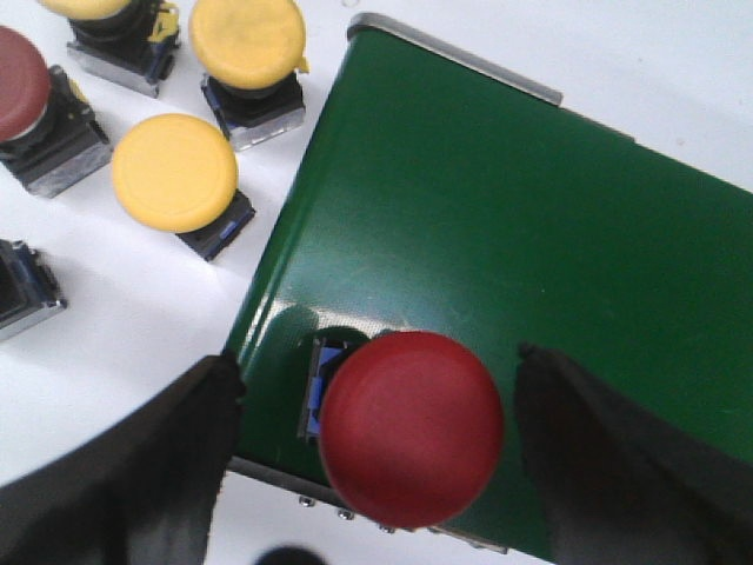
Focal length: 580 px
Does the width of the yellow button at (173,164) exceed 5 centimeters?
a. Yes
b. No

b.

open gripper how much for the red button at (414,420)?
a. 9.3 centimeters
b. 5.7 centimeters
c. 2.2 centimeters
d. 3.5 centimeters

d.

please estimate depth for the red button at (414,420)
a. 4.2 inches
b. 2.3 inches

a.

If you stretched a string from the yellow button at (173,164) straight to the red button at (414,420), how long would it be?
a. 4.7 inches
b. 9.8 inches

a.

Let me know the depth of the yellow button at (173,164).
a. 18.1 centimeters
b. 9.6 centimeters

a.

